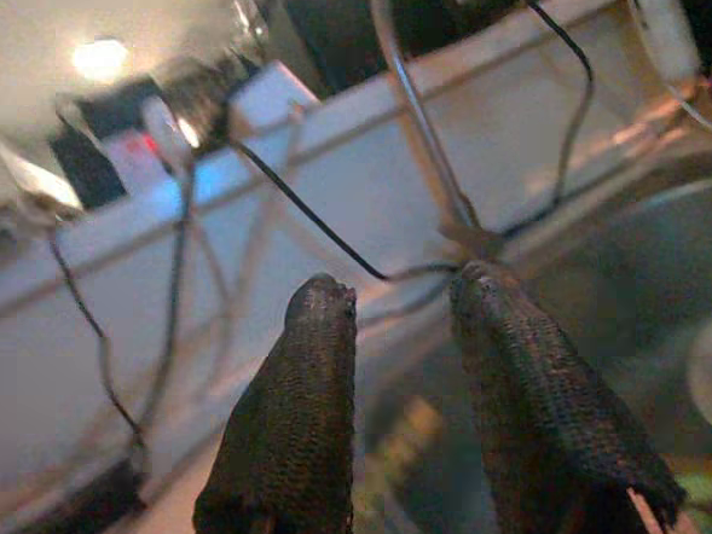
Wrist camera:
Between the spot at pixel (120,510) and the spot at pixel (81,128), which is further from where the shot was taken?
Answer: spot at pixel (81,128)
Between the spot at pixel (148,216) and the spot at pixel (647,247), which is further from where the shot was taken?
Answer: spot at pixel (647,247)
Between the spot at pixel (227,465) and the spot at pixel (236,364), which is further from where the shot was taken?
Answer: spot at pixel (236,364)
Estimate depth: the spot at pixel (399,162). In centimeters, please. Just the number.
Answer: 53.7
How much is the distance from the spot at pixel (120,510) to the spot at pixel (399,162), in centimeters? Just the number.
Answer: 42.2
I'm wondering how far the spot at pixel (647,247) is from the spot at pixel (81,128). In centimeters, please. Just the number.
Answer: 59.8
